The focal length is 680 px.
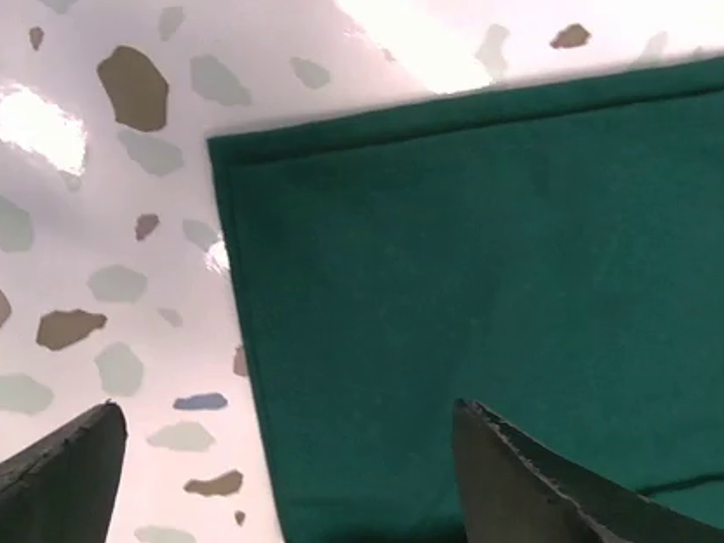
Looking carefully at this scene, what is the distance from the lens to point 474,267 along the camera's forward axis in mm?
206

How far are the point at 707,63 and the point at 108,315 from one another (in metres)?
0.181

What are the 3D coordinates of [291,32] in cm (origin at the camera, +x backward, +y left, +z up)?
(-16.9, 1.8, 5.9)

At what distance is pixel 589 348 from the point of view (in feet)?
0.742

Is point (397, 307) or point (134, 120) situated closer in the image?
point (134, 120)

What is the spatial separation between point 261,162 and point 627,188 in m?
0.107

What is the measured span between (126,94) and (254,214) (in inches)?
1.77

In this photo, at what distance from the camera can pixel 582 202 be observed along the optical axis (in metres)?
0.203

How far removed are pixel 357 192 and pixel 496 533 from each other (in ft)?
0.339

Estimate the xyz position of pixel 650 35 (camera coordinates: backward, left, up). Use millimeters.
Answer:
(-187, -77, 63)

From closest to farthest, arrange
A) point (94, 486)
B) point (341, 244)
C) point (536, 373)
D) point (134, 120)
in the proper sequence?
point (94, 486), point (134, 120), point (341, 244), point (536, 373)

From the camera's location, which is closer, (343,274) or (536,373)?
(343,274)

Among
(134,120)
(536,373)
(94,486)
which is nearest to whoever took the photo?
(94,486)

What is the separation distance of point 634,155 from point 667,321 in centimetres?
6.1

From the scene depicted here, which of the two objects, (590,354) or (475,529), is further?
(590,354)

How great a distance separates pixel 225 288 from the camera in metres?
0.194

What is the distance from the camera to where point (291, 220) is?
0.619 ft

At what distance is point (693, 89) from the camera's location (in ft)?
0.639

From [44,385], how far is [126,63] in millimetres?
97

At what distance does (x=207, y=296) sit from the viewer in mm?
194

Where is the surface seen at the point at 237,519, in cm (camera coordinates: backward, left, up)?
(-23.0, 4.3, -8.6)

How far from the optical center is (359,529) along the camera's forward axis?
0.790 feet

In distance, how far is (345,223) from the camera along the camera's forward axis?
0.192m
